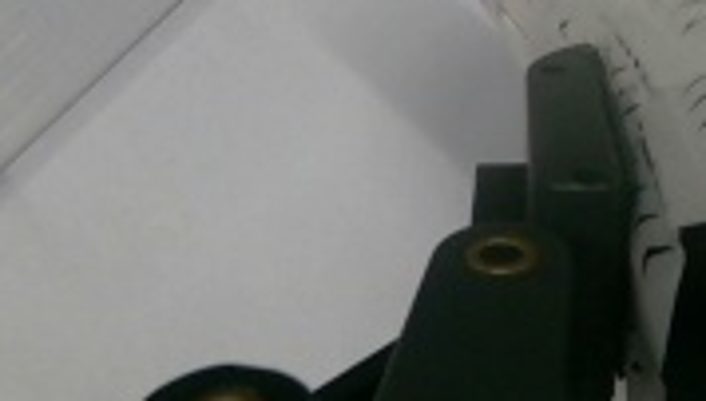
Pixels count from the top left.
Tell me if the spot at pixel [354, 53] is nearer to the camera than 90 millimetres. no
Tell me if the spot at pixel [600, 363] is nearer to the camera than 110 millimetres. yes
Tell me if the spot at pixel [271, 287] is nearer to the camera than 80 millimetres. no
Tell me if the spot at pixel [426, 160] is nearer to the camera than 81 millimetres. no
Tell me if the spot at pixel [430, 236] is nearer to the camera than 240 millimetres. yes
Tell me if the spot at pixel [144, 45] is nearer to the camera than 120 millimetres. no
